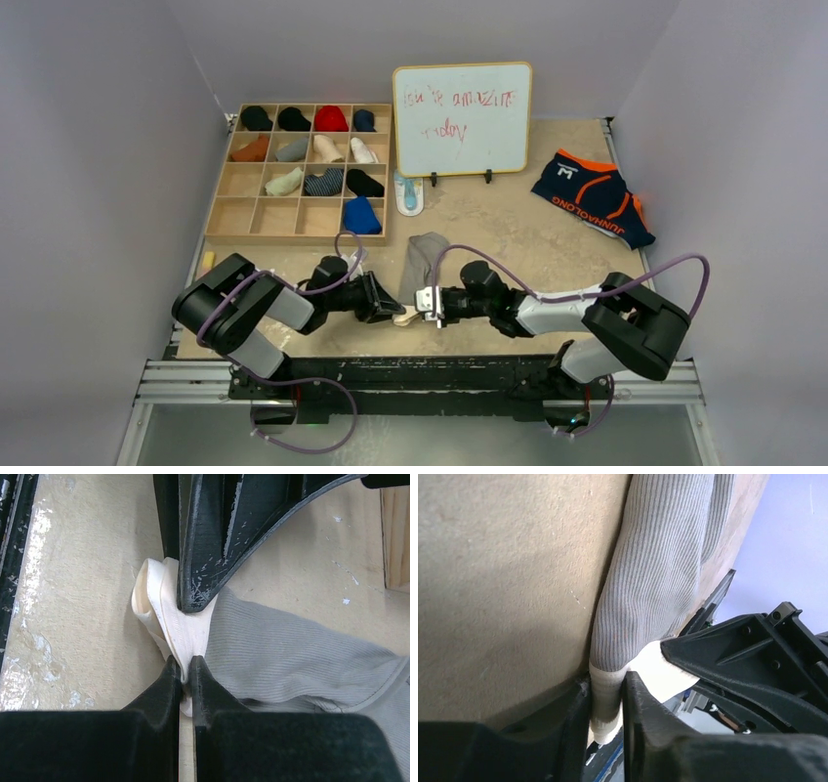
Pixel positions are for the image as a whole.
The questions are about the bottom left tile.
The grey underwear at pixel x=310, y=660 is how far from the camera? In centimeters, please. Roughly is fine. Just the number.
19
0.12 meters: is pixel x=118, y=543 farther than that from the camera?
yes
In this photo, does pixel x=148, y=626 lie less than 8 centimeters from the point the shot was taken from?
no
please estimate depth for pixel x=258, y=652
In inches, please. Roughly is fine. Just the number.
7
